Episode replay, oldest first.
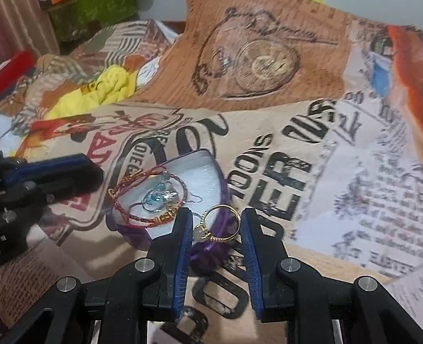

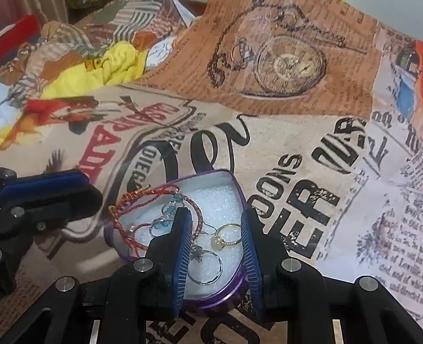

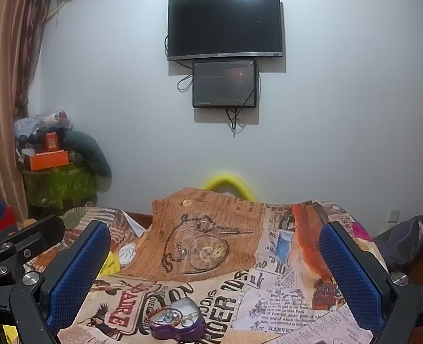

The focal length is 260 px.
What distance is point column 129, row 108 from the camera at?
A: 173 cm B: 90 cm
A
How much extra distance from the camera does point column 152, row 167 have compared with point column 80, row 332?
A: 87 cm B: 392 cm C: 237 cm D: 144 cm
D
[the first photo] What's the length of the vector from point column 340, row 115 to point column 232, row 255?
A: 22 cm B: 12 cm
A
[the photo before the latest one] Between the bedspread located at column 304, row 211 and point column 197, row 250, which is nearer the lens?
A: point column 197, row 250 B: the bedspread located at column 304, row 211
A
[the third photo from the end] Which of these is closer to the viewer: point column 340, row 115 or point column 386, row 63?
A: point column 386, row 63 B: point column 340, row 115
B
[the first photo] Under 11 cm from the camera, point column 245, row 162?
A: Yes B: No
B
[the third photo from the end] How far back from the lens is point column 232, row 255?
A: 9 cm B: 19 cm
B
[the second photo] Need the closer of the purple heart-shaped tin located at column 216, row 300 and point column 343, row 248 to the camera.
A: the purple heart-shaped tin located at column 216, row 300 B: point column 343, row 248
A
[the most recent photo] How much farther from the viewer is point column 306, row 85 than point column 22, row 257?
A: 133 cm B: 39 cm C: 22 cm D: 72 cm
A
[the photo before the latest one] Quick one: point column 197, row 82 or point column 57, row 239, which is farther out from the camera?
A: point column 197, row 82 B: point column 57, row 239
A
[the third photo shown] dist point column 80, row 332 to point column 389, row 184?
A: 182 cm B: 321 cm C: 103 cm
A
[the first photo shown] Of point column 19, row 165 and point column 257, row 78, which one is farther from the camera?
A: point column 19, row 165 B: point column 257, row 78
B
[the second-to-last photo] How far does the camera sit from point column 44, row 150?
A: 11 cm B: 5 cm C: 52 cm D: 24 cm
D
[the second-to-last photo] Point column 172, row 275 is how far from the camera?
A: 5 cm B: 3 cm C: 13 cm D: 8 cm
D
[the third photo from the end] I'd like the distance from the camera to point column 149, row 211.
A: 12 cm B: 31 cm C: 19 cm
C
